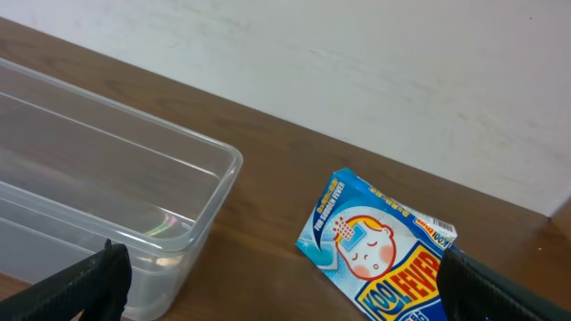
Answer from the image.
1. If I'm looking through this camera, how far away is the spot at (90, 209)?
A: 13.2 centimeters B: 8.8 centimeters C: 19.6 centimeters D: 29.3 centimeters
D
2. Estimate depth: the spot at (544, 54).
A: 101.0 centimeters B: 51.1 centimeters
B
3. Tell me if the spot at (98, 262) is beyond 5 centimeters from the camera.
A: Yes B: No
A
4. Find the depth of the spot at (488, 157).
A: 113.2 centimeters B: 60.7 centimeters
B
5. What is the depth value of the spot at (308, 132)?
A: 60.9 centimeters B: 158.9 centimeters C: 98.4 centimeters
A
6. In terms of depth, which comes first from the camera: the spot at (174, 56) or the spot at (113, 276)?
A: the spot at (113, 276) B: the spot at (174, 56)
A
